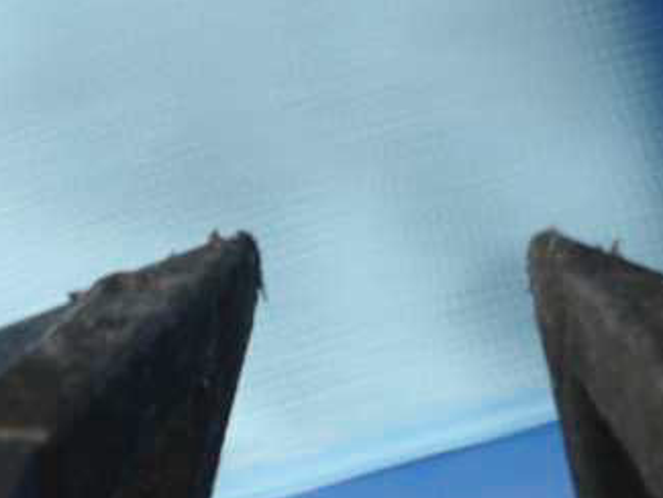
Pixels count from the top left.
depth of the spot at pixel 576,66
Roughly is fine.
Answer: 213mm
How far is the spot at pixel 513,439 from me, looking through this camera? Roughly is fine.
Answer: 222mm
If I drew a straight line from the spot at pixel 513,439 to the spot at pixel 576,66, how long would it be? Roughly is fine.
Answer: 63mm
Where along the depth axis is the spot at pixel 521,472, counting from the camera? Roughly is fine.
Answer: 222mm
